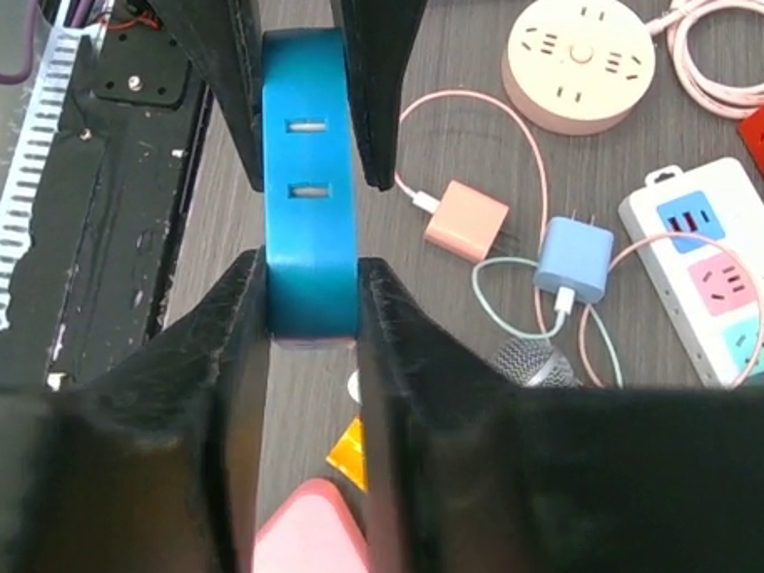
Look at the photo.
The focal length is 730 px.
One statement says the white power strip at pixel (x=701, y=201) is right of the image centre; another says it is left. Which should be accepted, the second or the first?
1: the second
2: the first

2

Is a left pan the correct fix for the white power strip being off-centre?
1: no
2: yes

1

